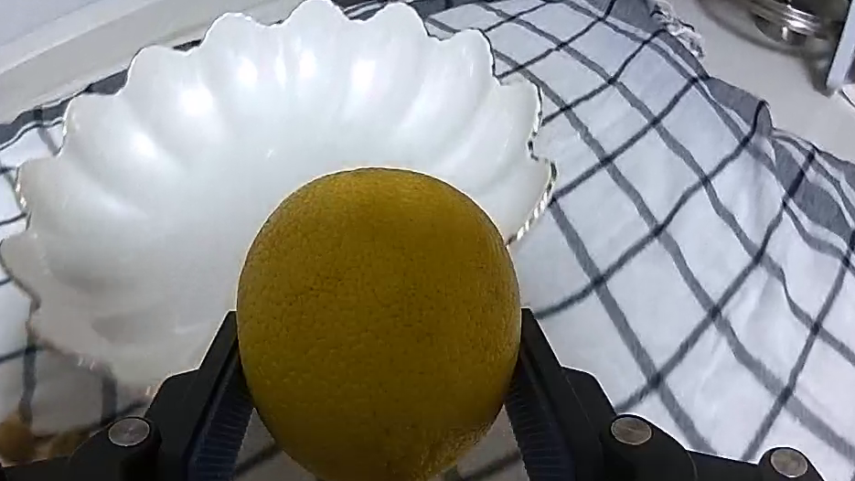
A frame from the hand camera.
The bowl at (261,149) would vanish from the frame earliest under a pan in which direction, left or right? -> Right
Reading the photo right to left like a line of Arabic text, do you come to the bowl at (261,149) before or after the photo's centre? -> After
